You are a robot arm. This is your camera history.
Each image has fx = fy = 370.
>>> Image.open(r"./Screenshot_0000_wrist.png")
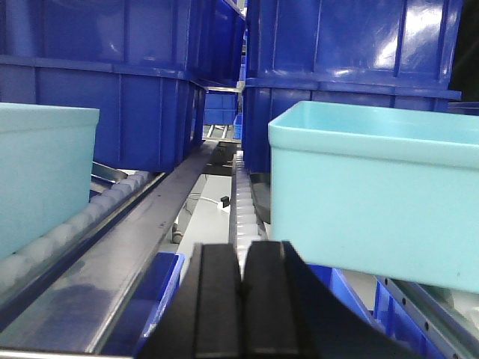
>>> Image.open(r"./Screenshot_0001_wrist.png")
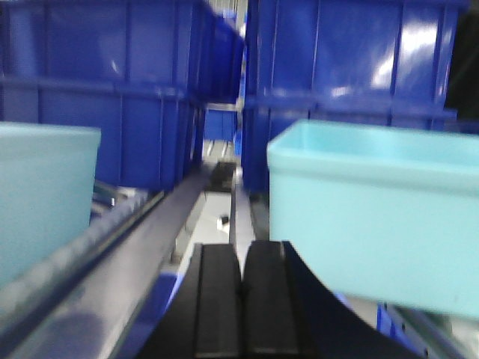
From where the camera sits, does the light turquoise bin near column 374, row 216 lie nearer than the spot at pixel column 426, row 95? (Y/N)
Y
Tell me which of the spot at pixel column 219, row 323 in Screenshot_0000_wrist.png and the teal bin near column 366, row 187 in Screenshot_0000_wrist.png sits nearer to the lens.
spot at pixel column 219, row 323 in Screenshot_0000_wrist.png
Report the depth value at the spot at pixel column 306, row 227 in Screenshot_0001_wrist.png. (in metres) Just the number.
0.275
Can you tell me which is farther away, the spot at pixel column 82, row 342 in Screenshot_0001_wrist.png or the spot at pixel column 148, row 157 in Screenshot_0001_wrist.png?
spot at pixel column 148, row 157 in Screenshot_0001_wrist.png
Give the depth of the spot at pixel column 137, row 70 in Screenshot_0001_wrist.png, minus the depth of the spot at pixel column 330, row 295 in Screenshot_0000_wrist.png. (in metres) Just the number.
0.534
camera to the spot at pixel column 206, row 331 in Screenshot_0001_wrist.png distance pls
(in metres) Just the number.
0.076
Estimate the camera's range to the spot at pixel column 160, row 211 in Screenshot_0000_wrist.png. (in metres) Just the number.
0.397
